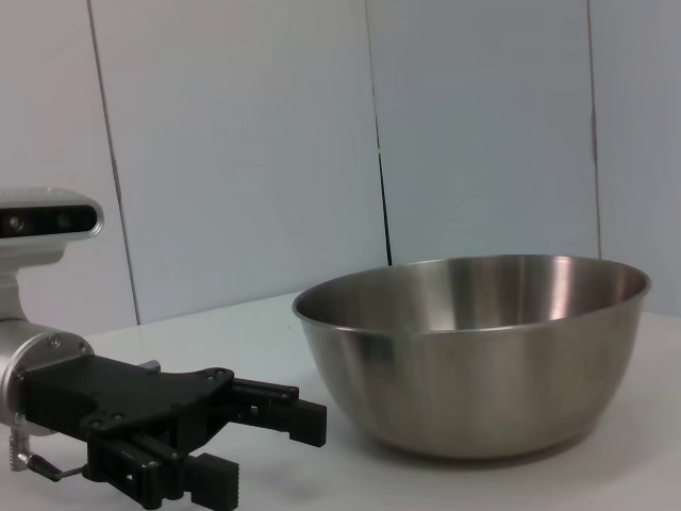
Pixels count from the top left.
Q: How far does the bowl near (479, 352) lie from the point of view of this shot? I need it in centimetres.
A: It's roughly 34.7 cm from the lens.
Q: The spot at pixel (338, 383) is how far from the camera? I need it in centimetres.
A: It's roughly 40.6 cm from the lens.
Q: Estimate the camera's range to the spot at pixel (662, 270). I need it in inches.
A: About 25.4 in from the camera.
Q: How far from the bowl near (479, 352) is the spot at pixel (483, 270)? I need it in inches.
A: It comes to 7.2 in.
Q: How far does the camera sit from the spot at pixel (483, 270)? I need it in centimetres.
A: It's 52.0 cm away.
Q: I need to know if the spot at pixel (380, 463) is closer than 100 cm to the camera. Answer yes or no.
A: Yes.
